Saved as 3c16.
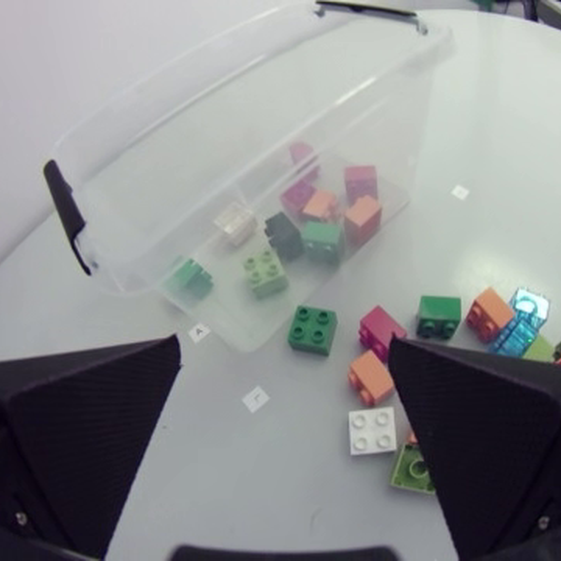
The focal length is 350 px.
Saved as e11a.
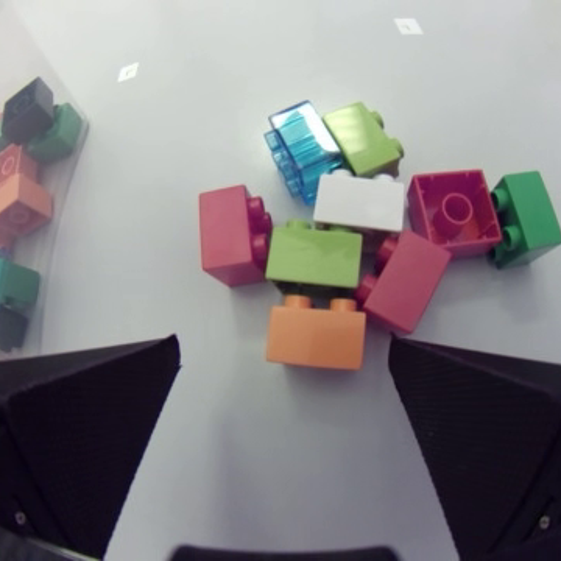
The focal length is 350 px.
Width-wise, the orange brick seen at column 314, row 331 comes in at 1.9 centimetres.
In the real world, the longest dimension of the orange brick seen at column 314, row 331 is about 3.1 centimetres.
